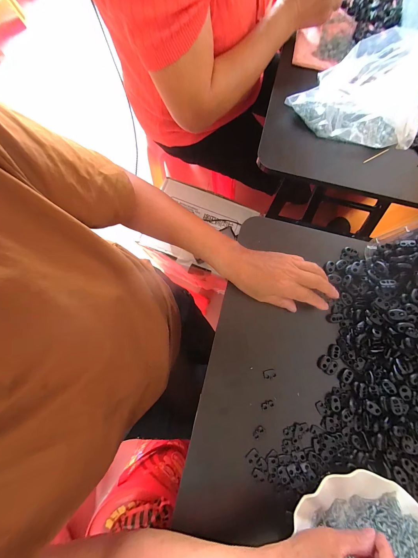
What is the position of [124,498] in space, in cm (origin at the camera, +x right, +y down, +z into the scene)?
(-23.3, 61.3, 66.4)

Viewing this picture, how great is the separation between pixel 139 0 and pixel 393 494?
29.64 inches

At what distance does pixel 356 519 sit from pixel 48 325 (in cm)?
44.1

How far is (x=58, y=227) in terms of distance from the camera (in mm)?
195

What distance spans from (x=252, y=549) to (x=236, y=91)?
2.308 feet

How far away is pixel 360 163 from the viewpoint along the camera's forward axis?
40.1 cm

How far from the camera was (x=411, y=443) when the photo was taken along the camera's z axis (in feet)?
0.963

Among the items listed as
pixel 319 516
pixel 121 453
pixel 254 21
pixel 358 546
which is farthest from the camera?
pixel 121 453

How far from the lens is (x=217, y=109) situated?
1.436 ft

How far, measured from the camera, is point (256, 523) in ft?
0.967

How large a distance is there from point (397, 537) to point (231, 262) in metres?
0.411

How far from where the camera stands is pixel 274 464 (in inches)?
12.31

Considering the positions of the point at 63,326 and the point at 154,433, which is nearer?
the point at 63,326

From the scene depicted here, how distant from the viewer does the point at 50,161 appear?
20.0cm

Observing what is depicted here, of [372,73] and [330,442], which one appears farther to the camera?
[372,73]

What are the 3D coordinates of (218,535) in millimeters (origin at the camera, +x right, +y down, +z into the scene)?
(14, 322, 292)

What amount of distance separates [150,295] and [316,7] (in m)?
0.588

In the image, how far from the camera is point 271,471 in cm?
31.2

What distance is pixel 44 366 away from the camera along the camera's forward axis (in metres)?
0.187

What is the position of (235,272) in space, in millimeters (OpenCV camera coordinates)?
(40, -10, 325)

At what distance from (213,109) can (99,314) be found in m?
0.435

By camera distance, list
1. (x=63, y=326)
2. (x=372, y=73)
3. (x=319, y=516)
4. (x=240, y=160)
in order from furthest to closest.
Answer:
(x=240, y=160), (x=372, y=73), (x=319, y=516), (x=63, y=326)

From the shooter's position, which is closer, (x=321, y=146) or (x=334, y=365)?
(x=334, y=365)
